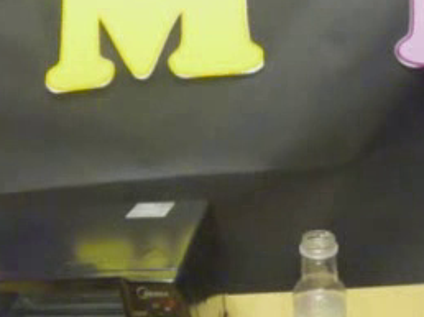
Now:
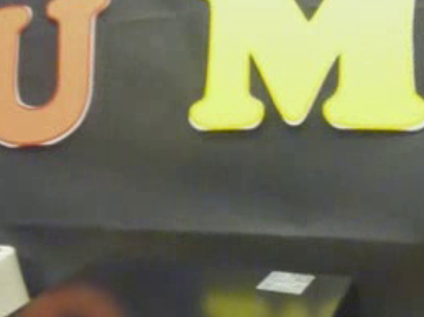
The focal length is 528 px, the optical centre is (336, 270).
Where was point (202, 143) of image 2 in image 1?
[58, 105]
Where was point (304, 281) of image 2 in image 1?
[166, 207]
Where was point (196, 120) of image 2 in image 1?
[52, 84]
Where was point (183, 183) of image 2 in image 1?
[42, 143]
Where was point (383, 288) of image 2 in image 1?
[236, 212]
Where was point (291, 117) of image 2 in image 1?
[140, 72]
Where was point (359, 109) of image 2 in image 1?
[200, 59]
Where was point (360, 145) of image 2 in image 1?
[203, 91]
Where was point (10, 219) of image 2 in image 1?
out of view
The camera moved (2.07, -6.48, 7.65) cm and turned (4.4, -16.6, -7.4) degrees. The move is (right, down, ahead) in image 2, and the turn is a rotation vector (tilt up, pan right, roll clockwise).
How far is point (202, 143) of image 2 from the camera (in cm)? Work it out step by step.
Match in image 1: (58, 105)
Lens distortion: too large to triangulate
Estimated depth ≈ 76.6 cm
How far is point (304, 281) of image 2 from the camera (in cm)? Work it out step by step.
Match in image 1: (166, 207)
Lens distortion: too large to triangulate
Estimated depth ≈ 59.0 cm
